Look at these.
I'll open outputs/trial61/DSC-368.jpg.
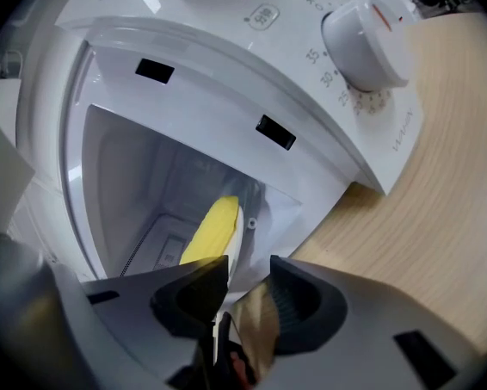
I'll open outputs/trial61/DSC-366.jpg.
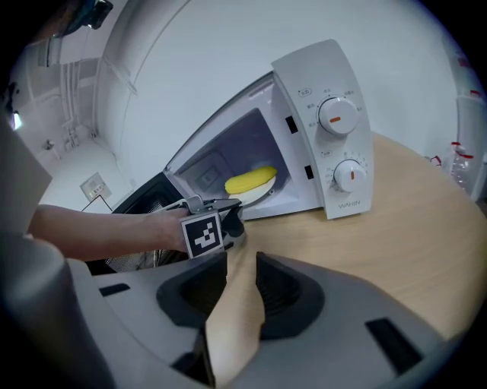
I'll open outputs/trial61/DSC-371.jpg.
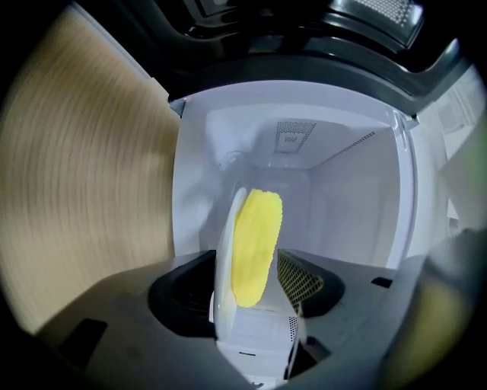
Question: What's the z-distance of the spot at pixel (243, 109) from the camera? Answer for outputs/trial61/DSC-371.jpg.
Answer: 78 mm.

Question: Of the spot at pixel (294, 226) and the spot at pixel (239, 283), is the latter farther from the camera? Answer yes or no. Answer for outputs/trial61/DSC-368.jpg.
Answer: Yes.

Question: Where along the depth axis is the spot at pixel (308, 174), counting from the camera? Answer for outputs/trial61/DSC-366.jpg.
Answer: It's roughly 167 mm from the lens.

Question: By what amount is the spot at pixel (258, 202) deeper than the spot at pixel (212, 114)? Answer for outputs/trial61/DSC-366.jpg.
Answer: It's 118 mm farther away.

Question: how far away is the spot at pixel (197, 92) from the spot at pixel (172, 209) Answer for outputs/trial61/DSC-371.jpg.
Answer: Straight line: 97 mm.

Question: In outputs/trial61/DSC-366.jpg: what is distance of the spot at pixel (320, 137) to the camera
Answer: The camera is 106 mm from the spot at pixel (320, 137).

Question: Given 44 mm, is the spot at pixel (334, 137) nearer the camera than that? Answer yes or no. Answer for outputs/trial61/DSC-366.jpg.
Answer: No.

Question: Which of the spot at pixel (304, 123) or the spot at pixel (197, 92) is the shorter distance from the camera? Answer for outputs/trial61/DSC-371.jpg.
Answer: Should be the spot at pixel (197, 92).

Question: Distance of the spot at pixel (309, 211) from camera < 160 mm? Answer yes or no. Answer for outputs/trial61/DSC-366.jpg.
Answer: No.

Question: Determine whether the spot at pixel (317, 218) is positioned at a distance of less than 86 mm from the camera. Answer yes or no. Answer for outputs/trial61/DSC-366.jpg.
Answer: No.

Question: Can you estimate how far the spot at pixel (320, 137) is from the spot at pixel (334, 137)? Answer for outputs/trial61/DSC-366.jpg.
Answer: Best guess: 15 mm.

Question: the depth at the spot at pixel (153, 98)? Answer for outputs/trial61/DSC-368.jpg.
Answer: About 51 mm from the camera.

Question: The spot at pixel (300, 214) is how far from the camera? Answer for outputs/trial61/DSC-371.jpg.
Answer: About 285 mm.

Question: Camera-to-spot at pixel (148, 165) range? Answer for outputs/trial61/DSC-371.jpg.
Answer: Roughly 74 mm from the viewpoint.

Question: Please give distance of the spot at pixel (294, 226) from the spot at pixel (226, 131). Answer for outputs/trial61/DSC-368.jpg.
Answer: 86 mm

